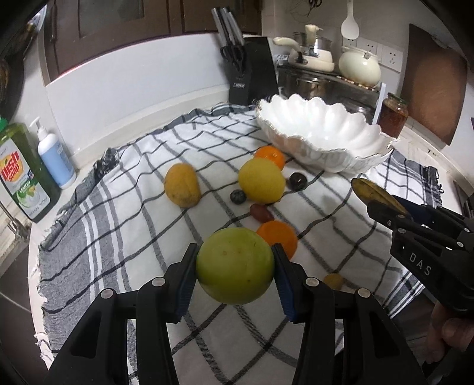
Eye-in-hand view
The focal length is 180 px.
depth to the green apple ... 8 cm.
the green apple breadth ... 4 cm.
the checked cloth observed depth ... 22 cm.
